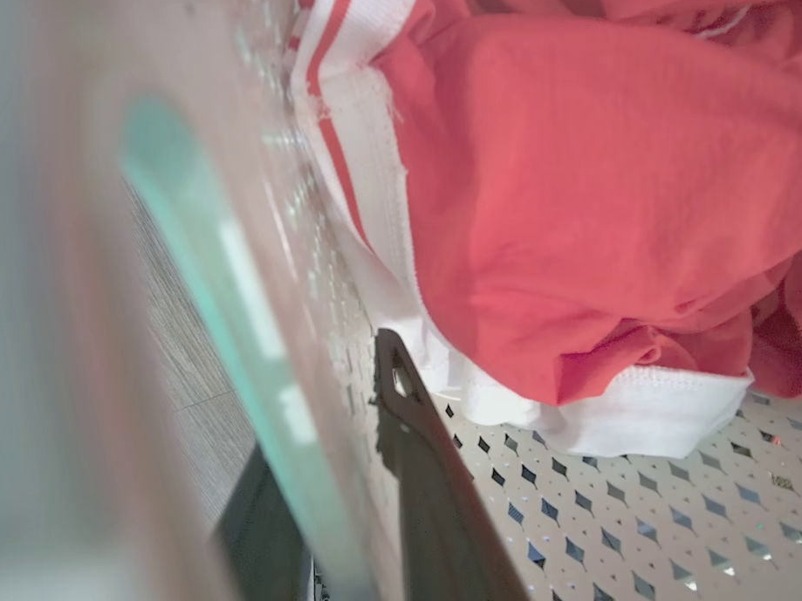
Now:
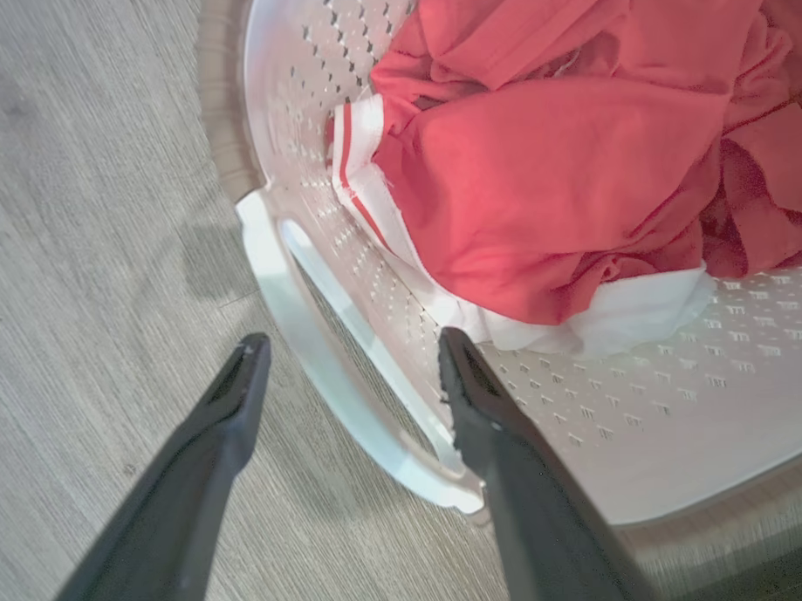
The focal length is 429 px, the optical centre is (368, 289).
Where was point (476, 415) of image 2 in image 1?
on the gripper
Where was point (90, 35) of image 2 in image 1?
out of view
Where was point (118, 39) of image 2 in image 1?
out of view
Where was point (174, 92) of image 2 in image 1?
out of view
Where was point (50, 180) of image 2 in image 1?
out of view
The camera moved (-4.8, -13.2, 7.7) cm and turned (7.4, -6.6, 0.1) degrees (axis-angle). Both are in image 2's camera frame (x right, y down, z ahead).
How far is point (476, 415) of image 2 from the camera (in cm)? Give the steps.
Same point in image 1: it moves with the camera, so can't triangulate
Depth ≈ 7.5 cm
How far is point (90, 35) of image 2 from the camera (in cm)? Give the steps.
Same point in image 1: out of view, so can't triangulate
Depth ≈ 24.3 cm
